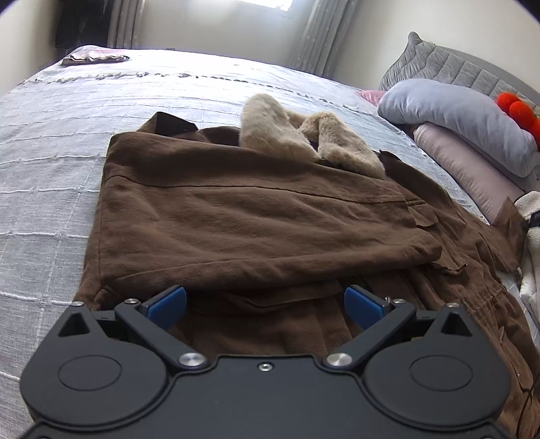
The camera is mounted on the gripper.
So how far away from us is point column 217, row 295 in this picture? [cm] Reply in plain English.
The camera is 18cm from point column 217, row 295.
Please give distance of point column 216, row 32 from the grey pillow at column 456, row 115. [cm] Reply in plain English.
Estimated: 215cm.
Locate the tan fur collar with one point.
column 289, row 135
Locate a brown coat with one point.
column 236, row 219
